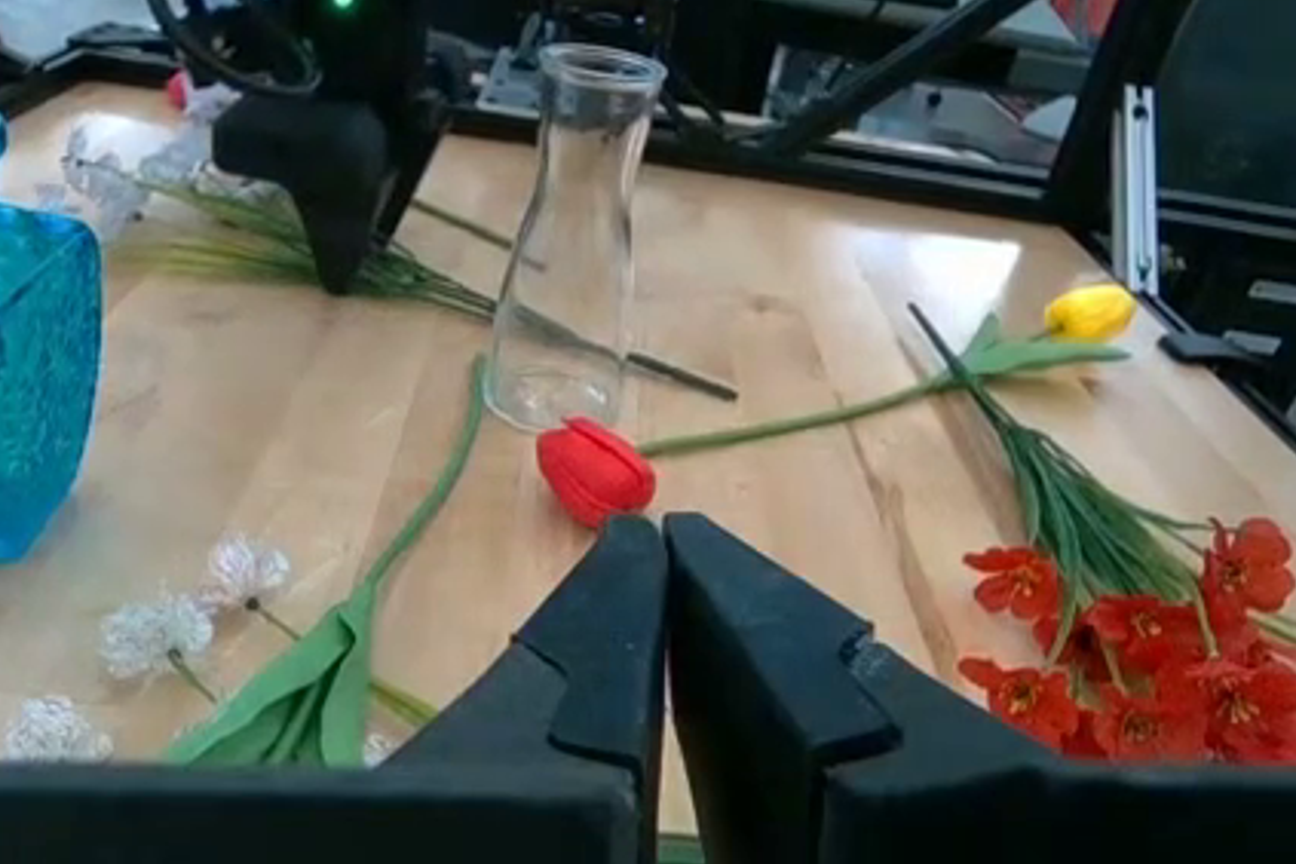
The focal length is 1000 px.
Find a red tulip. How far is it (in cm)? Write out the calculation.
Pixel: (598, 473)
Edge pixels: (553, 493), (633, 448)
Size in pixels = sqrt((633 - 553)^2 + (493 - 448)^2) = 92 px
Physical size ≈ 3.2 cm
Depth = focal length * physical size / size in pixels = 1000 * 3.2 / 92 = 34.8 cm
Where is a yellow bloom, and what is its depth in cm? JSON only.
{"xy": [1089, 317], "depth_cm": 53.8}
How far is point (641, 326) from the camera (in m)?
0.495
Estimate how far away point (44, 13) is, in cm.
211.6
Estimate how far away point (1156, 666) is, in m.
0.300
